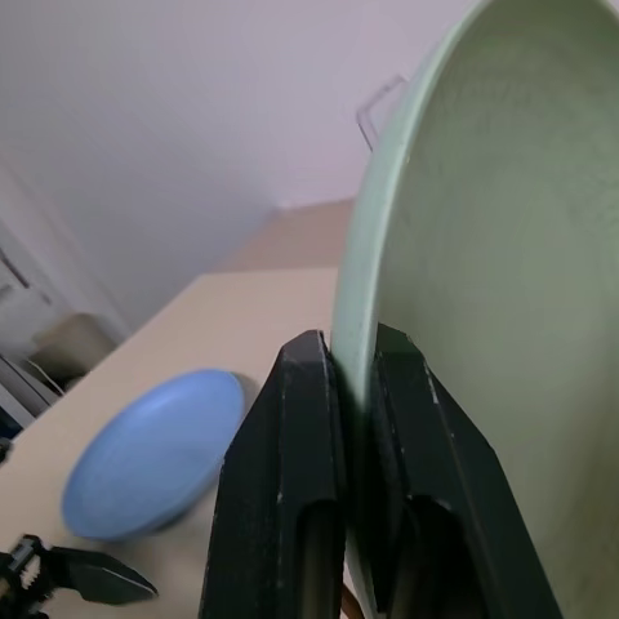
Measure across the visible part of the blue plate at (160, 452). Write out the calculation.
Physical span ≈ 18.3 cm
Edge pixels: (79, 534), (235, 379)
Span in pixels = sqrt((235 - 79)^2 + (534 - 379)^2) = 220 px
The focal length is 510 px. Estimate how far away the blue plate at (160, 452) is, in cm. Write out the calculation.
Depth = focal length * physical span / span in pixels = 510 * 18.3 / 220 = 42.4 cm
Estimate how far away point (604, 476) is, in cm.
16.5
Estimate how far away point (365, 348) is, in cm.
7.5
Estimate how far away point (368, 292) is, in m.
0.075
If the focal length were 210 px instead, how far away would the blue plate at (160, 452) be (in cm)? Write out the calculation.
Depth = focal length * physical span / span in pixels = 210 * 18.3 / 220 = 17.5 cm
